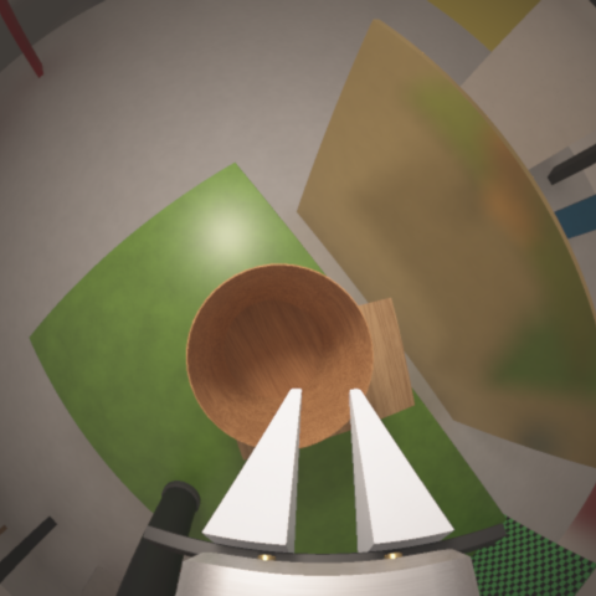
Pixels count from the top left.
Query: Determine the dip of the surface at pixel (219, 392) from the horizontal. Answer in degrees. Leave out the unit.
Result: 85
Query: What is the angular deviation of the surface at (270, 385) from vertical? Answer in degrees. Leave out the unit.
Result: 90
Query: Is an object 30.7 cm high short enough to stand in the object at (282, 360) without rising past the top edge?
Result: no
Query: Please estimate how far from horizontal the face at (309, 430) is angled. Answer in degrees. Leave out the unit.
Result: 88
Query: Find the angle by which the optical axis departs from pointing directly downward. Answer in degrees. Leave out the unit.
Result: 11
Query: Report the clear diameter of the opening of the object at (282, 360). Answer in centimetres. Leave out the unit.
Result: 24.5
